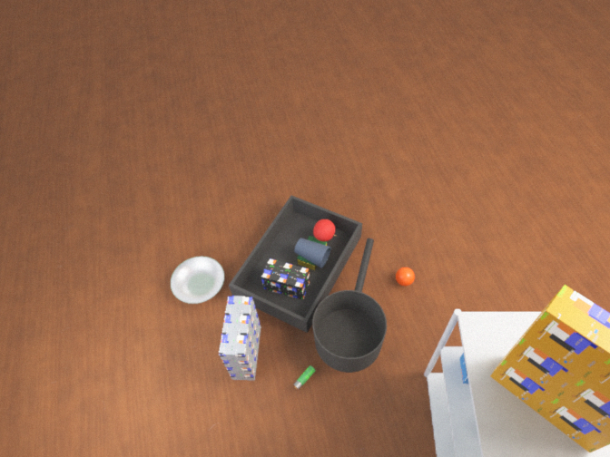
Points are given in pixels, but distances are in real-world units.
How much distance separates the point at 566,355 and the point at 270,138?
1.386 metres

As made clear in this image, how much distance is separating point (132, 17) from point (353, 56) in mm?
1118

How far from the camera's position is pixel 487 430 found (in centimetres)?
87.0

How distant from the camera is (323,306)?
1.375m

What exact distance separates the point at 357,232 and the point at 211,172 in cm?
61.3

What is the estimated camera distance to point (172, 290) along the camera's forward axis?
1.477 meters

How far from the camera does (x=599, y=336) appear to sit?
2.161ft

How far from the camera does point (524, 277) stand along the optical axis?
4.890 ft

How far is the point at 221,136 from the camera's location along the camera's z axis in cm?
189.7

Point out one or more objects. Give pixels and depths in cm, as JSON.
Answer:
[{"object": "ball", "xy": [405, 277], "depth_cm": 144.9}, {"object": "battery", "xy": [304, 377], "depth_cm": 132.1}, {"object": "box", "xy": [285, 278], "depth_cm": 142.8}]

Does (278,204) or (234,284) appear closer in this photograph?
(234,284)

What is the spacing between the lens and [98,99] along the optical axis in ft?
6.732

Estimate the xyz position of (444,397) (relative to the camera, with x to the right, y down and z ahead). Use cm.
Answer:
(37.1, 45.1, 128.5)

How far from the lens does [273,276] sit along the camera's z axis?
1435 mm

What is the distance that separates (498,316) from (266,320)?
691 millimetres

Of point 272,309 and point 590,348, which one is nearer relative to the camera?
point 590,348

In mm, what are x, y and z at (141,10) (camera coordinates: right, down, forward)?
(-814, -1084, 2427)

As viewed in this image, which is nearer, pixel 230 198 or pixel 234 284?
pixel 234 284
